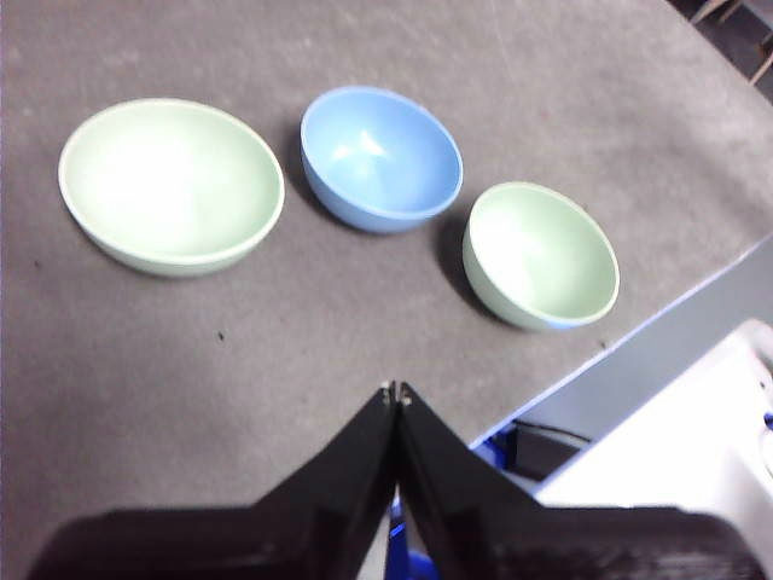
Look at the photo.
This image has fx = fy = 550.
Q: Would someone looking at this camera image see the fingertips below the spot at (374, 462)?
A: Nope.
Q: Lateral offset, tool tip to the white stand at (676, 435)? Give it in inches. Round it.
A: 10 inches to the right.
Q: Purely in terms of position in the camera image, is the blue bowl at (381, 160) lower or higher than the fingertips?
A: Higher.
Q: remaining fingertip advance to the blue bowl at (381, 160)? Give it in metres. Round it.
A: 0.40 metres.
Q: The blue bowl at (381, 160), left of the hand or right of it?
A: Left.
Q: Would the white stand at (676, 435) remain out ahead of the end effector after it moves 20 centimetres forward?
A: Yep.
